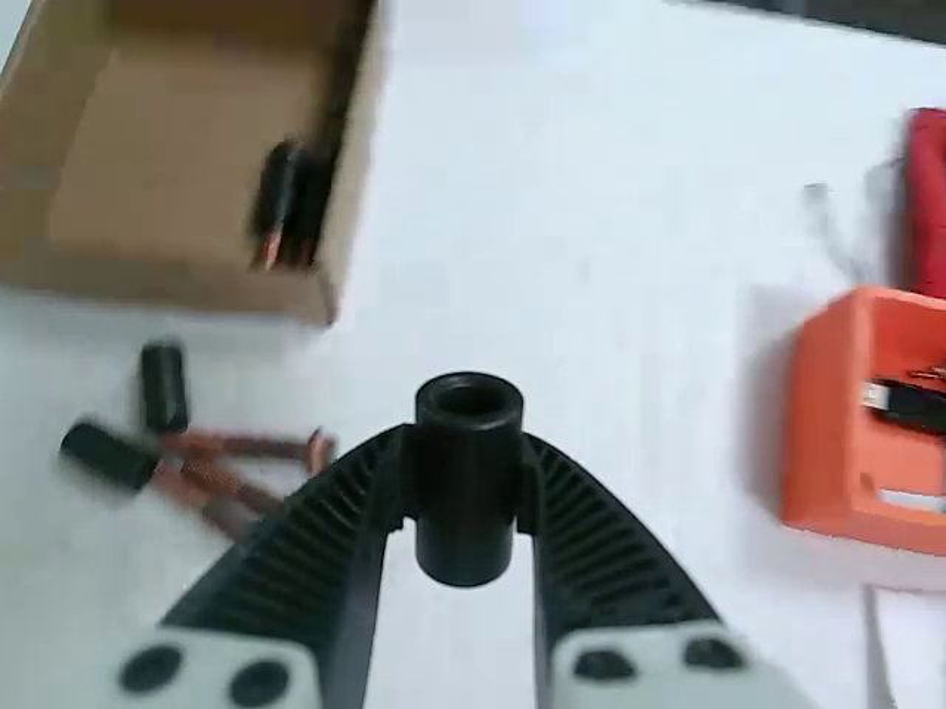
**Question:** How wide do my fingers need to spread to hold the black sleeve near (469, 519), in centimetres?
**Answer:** 2.3

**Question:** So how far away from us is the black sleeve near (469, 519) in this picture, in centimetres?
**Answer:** 13.1

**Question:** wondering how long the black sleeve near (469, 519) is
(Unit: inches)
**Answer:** 1.7

